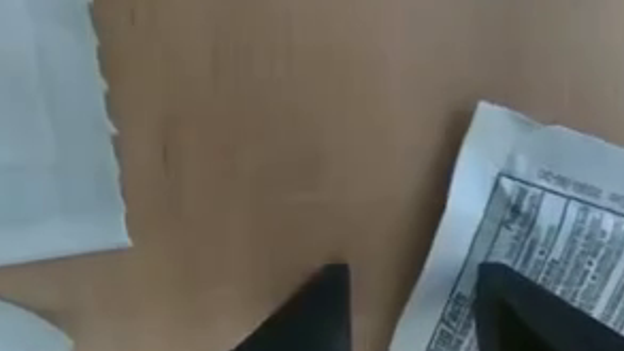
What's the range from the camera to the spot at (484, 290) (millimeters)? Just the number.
100
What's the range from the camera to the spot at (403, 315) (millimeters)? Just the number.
104
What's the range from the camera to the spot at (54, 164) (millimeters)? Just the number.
91
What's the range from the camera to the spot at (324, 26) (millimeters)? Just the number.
90
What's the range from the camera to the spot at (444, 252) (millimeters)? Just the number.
102
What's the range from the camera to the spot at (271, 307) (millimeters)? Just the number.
101
